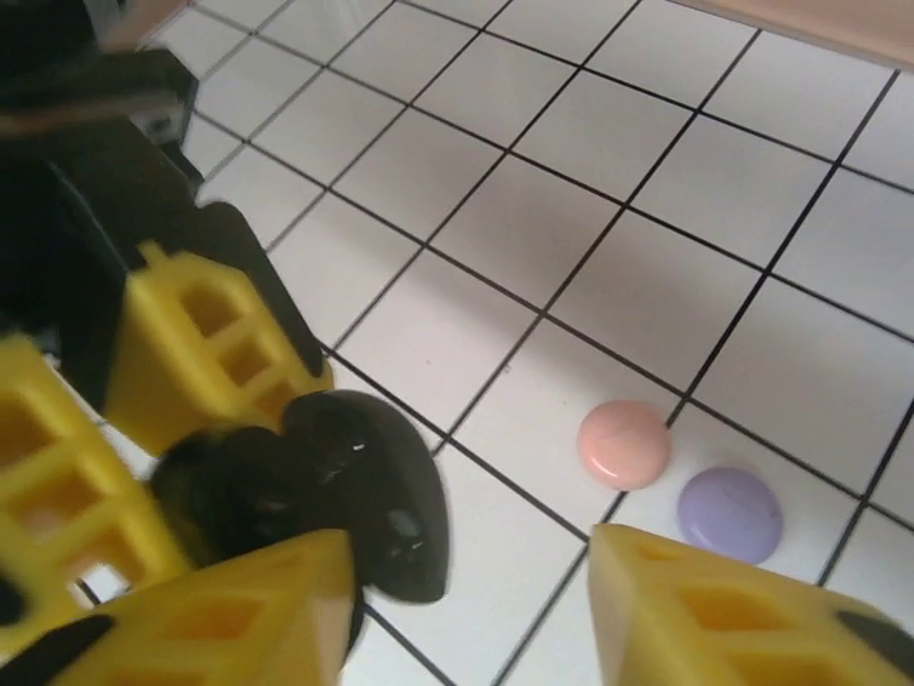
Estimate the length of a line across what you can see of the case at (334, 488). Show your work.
Physical size: about 5.1 cm
Edges: (163, 457), (447, 509)
Size in the image = sqrt((447 - 163)^2 + (509 - 457)^2) = 289 px
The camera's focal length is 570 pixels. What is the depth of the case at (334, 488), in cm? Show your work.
Distance = focal length * physical size / size in the image = 570 * 5.1 / 289 = 10.1 cm
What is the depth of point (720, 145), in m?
0.395
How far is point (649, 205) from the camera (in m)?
0.384
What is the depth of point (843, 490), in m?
0.292
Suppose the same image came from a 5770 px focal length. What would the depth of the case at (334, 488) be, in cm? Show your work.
Distance = focal length * physical size / size in the image = 5770 * 5.1 / 289 = 101.8 cm
